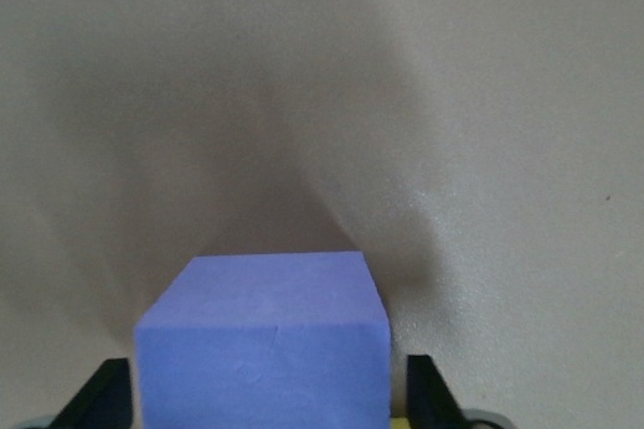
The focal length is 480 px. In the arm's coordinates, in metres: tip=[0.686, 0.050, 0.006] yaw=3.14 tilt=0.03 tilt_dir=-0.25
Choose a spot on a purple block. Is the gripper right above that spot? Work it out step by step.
Purple block: pixel (263, 350)
Going straight down, the gripper lands at: (269, 366)
Gap right in the picture ≈ 0.004 m
Gap up in the picture ≈ 0.031 m
Picture right, in the arm's axes = (cos(yaw), sin(yaw)) = (cos(3.14), sin(3.14)) = (-1.000, 0.002)
Picture up, in the arm's axes = (-sin(yaw), cos(yaw)) = (-0.002, -1.000)
Move = gap right · picture right + gap up · picture up = 0.004 · (-1.000, 0.002) + 0.031 · (-0.002, -1.000) = (-0.004, -0.031) m
Goal = tip + move = (0.686, 0.050) + (-0.004, -0.031) = (0.682, 0.019) m
Distance to move = √((-0.004)² + (-0.031)²) = 0.031 m
Lined up (within 0.02 m)? 0.031 ≥ 0.02, so no
